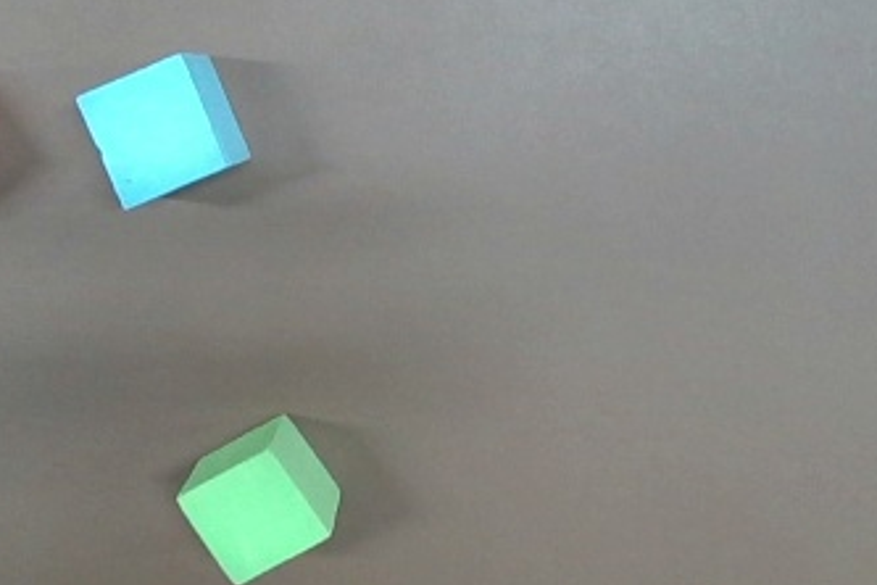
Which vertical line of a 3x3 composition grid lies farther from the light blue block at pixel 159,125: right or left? right
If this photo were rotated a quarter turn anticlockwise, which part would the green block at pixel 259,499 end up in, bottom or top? bottom
